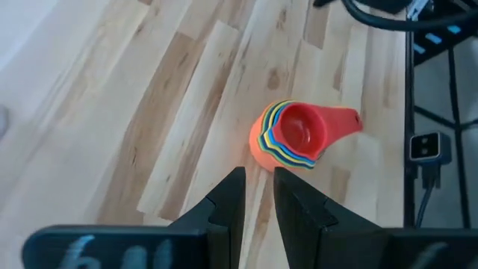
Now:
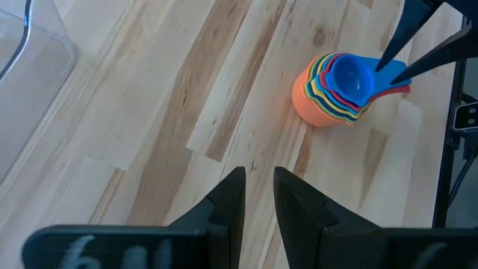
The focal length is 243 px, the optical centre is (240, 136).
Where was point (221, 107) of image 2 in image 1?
[175, 162]
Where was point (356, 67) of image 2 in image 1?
[308, 116]
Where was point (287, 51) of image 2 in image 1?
[242, 97]
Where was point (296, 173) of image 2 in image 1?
[260, 224]
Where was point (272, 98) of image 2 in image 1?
[230, 146]
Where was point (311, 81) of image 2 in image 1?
[263, 134]
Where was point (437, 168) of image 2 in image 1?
[400, 199]
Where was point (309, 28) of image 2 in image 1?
[263, 71]
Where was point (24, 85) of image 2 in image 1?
out of view
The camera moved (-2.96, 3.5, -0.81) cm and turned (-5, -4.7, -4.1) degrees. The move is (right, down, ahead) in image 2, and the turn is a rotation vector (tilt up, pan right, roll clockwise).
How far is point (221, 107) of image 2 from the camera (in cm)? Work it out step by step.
Same point in image 1: (175, 162)
Lens distortion: small
With the camera's turn undone = (175, 162) rotated by (5, 4.7, 4.1) degrees = (195, 137)
Parallax in y = 137 - 107 = 30 px
Pixels from centre = 137 - 136 = 1 px
Depth = (focal length * move down - pixels from centre * move ahead) / parallax = (243 * 3.5 - 1 * (-0.81)) / 30 = (850.5 - (-0.81)) / 30 = 851.31 / 30 = 28.4 cm
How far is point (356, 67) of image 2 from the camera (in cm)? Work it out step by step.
Same point in image 1: (308, 116)
Lens distortion: small
With the camera's turn undone = (308, 116) rotated by (5, 4.7, 4.1) degrees = (333, 99)
Parallax in y = 99 - 67 = 32 px
Pixels from centre = 99 - 136 = -37 px
Depth = (focal length * move down - pixels from centre * move ahead) / parallax = (243 * 3.5 - (-37) * (-0.81)) / 32 = (850.5 - 29.97) / 32 = 820.53 / 32 = 25.6 cm
